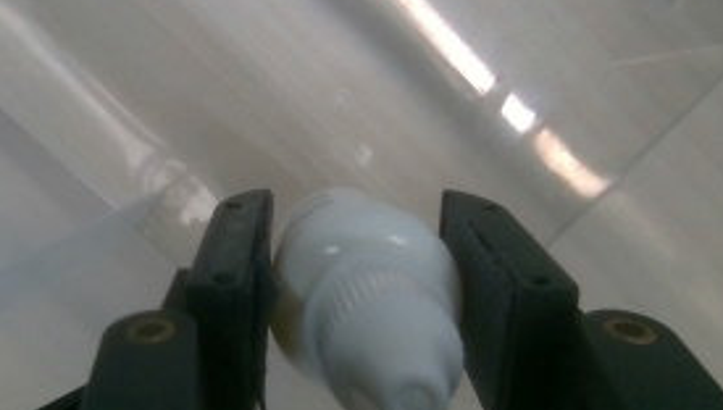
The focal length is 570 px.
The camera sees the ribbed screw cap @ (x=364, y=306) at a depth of 8cm.
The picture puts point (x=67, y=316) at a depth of 17cm.
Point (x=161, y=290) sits 17cm from the camera.
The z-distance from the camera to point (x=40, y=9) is 15cm.
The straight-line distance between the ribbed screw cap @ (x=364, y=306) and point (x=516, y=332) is 2cm.
